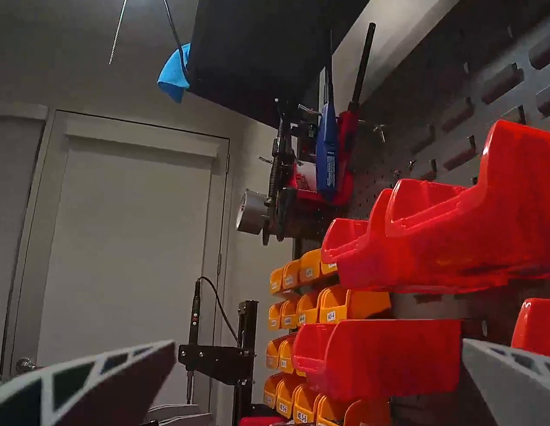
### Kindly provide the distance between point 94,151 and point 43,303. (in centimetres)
approx. 91.0 cm

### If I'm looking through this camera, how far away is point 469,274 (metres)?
approx. 0.275 m

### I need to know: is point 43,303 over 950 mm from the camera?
yes

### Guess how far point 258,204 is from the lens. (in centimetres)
approx. 91.3 cm

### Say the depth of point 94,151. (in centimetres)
approx. 253.9 cm

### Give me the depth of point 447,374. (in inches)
approx. 15.9 in

